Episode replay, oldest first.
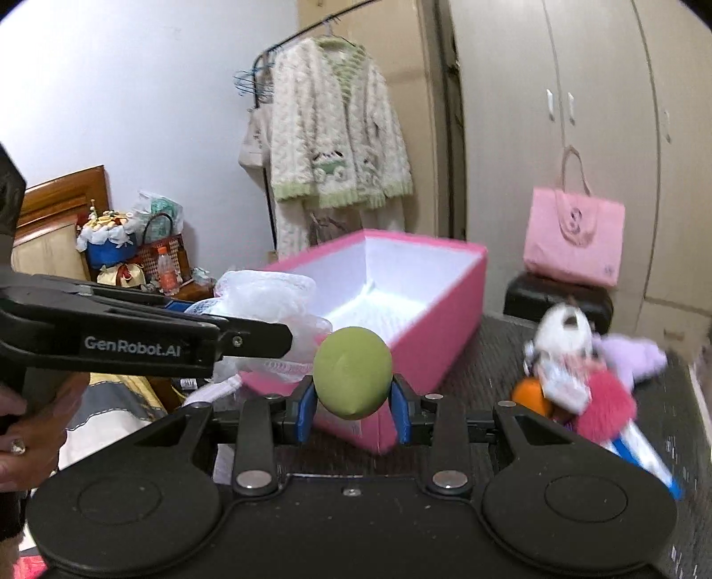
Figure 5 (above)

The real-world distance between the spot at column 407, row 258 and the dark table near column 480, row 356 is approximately seven inches.
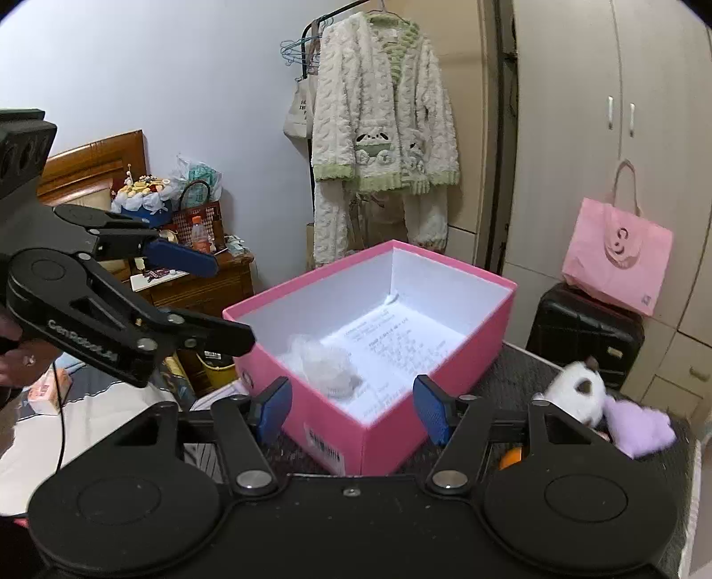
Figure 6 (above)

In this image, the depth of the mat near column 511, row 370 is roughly sixteen inches.
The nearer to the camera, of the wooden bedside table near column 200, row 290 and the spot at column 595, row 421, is the spot at column 595, row 421.
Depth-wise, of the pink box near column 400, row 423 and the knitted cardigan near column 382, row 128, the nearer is the pink box.
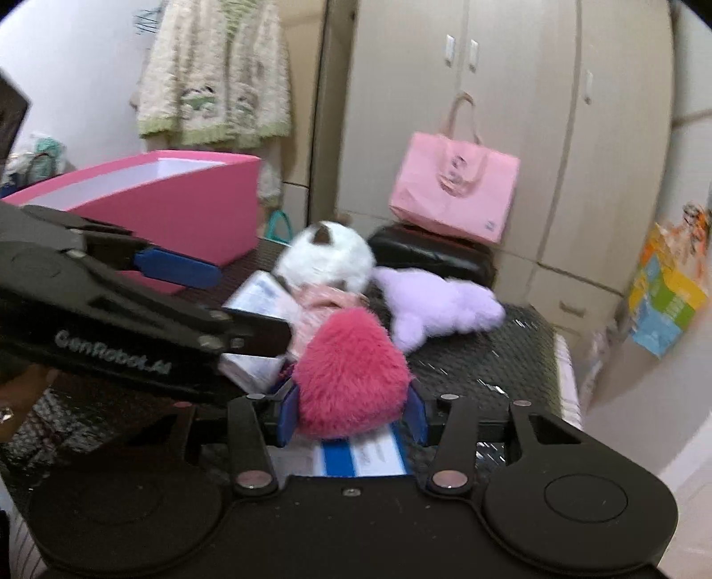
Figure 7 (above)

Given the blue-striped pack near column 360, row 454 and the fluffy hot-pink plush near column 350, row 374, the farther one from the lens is the blue-striped pack.
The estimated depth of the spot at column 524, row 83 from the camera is twenty-seven inches.
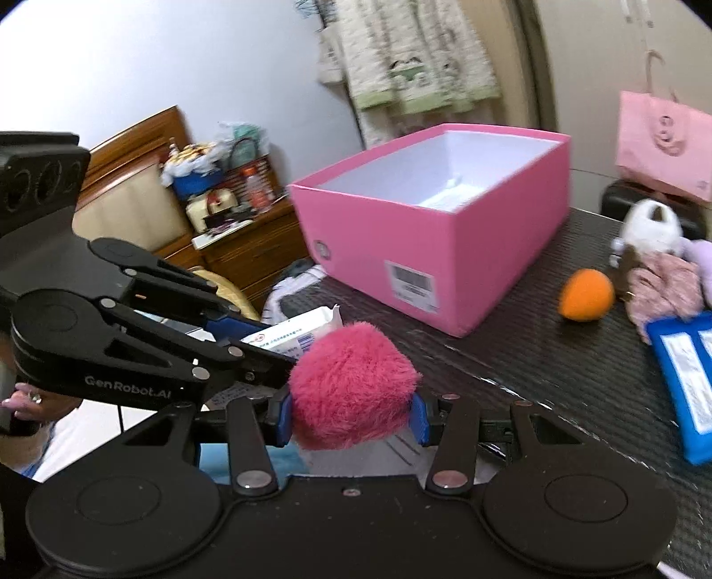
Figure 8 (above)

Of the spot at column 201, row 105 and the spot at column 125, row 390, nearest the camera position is the spot at column 125, row 390.
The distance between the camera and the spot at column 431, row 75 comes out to thirty-four inches.
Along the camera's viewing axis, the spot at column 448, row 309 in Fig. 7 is ten inches out.
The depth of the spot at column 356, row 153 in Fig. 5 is forty-three inches.
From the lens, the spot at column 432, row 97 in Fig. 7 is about thirty-two inches away.
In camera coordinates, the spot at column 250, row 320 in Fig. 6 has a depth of fourteen inches.
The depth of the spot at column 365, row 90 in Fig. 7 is thirty-five inches.
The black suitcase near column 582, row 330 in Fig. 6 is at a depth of thirty inches.
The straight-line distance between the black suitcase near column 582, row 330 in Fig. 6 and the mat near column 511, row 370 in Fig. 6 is twenty-two inches.
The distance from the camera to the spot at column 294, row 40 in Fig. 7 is thirty-eight inches.
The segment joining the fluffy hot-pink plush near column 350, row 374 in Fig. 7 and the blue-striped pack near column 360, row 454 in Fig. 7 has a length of two inches.
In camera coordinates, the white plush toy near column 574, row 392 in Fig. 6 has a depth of eleven inches.
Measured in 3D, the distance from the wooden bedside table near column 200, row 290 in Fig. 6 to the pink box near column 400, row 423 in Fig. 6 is forty-one inches.
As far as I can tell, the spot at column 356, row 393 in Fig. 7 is five inches from the camera.
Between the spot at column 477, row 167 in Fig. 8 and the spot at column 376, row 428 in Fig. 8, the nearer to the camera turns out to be the spot at column 376, row 428 in Fig. 8.
